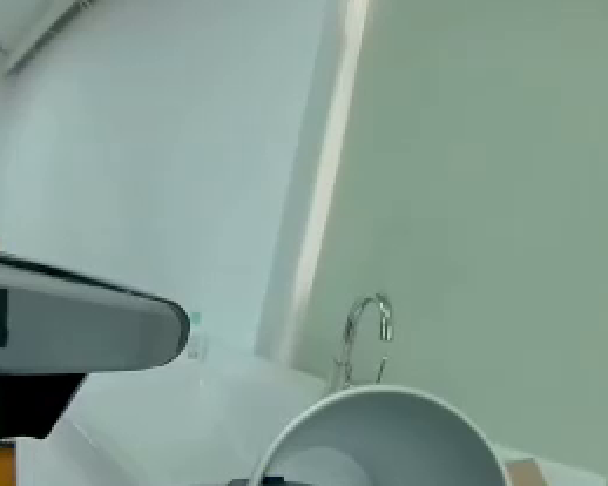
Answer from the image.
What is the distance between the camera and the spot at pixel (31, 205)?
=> 6.6 feet
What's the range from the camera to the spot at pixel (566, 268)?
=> 2.3 feet
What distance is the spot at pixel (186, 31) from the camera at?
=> 4.5 feet
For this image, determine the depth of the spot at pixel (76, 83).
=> 6.5 feet
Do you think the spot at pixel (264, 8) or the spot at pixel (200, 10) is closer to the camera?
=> The spot at pixel (264, 8)
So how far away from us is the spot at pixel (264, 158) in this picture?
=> 3.2 feet
